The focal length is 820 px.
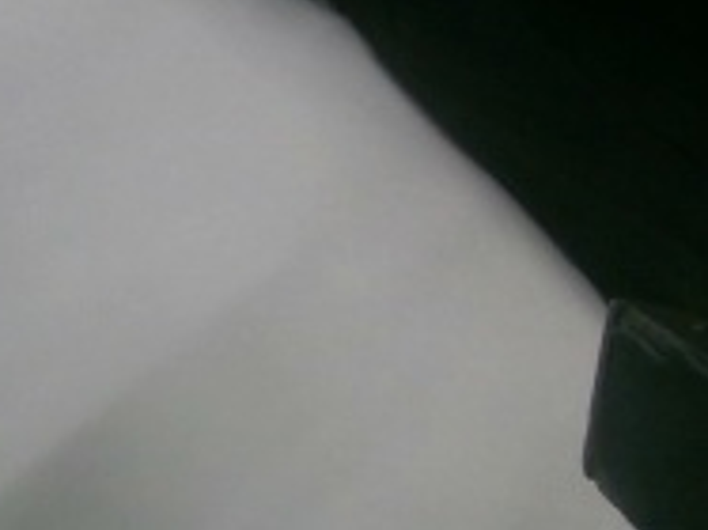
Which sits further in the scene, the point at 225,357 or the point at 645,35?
the point at 645,35

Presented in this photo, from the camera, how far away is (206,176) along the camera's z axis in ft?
0.59

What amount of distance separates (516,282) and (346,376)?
5.2cm

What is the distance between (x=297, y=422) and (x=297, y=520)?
19mm

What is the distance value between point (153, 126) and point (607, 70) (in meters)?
0.12

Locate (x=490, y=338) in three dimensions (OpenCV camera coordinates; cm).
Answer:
(2.8, 1.6, 18.5)

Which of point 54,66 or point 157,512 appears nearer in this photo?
point 157,512

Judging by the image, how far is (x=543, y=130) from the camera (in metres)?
0.22

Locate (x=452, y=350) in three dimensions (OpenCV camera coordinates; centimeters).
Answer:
(2.0, 1.8, 18.0)

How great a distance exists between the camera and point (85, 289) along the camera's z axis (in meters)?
0.15

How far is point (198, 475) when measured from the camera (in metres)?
0.14

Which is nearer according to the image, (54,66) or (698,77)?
(54,66)

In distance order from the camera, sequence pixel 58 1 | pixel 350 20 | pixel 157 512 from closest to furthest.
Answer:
pixel 157 512, pixel 58 1, pixel 350 20

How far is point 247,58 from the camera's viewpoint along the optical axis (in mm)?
207

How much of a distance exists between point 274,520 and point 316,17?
0.455 feet

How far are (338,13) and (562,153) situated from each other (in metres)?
0.07

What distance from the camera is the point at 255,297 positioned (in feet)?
0.55

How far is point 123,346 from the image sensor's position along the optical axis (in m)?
0.15

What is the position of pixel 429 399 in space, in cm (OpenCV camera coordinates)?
(1.4, 2.7, 17.1)

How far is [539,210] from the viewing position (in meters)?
0.21

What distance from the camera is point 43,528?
127mm

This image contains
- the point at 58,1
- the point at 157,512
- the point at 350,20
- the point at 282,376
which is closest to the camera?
the point at 157,512

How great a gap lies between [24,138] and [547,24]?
14.1cm
